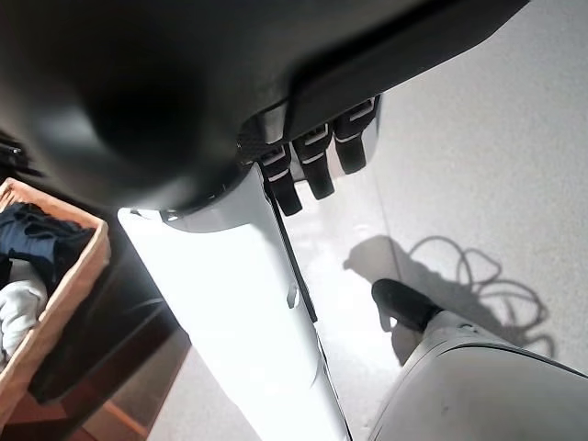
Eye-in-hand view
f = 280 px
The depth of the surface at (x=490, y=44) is fifty-six centimetres.
